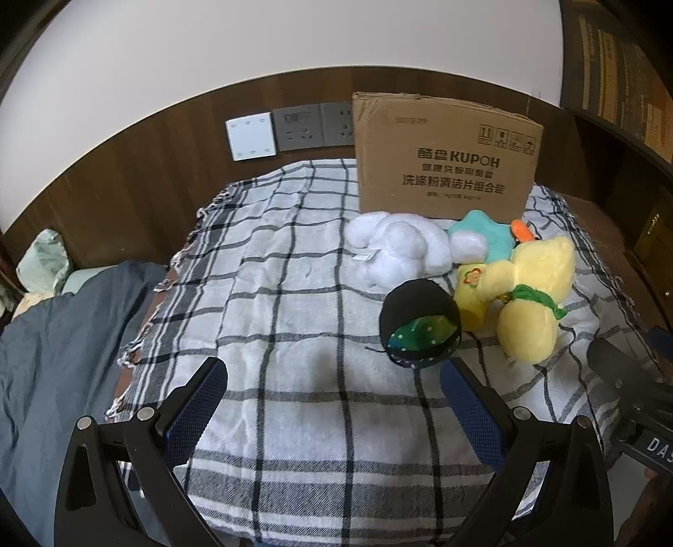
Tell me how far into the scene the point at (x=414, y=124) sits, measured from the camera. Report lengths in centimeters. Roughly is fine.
22
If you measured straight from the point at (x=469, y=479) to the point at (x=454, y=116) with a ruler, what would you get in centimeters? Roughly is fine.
32
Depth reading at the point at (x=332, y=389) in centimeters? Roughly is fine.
18
